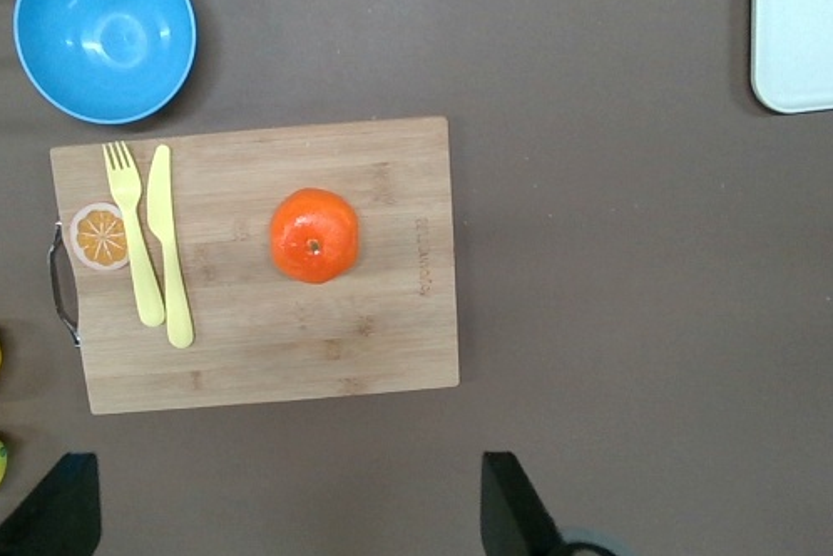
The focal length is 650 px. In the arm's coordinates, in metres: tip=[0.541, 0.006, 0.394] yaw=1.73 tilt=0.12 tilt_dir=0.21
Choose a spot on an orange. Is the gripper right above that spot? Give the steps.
Orange: at (315, 223)
Going straight down, the gripper lands at: (317, 213)
Gap right in the image ≈ -0.001 m
Gap up in the image ≈ -0.007 m
Image right, in the arm's axes = (cos(yaw), sin(yaw)) = (cos(1.73), sin(1.73)) = (-0.159, 0.987)
Image up, in the arm's axes = (-sin(yaw), cos(yaw)) = (-0.987, -0.159)
Move = gap right * image right + gap up * image up = -0.001 * (-0.159, 0.987) + (-0.007) * (-0.987, -0.159) = (0.007, 0.000) m
Target = tip + move = (0.541, 0.006) + (0.007, 0.000) = (0.548, 0.006) m
Distance to move = sqrt(0.007^2 + 0.000^2) = 0.007 m
Lined up (within 0.02 m)? 0.007 < 0.02, so yes
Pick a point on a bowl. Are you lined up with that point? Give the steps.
Bowl: at (102, 20)
Going straight down, the gripper lands at: (317, 213)
Gap right in the image ≈ -0.167 m
Gap up in the image ≈ 0.147 m
Image right, in the arm's axes = (cos(yaw), sin(yaw)) = (cos(1.73), sin(1.73)) = (-0.159, 0.987)
Image up, in the arm's axes = (-sin(yaw), cos(yaw)) = (-0.987, -0.159)
Move = gap right * image right + gap up * image up = -0.167 * (-0.159, 0.987) + 0.147 * (-0.987, -0.159) = (-0.119, -0.188) m
Target = tip + move = (0.541, 0.006) + (-0.119, -0.188) = (0.422, -0.182) m
Distance to move = sqrt((-0.119)^2 + (-0.188)^2) = 0.222 m
Lined up (within 0.02 m)? 0.222 >= 0.02, so no
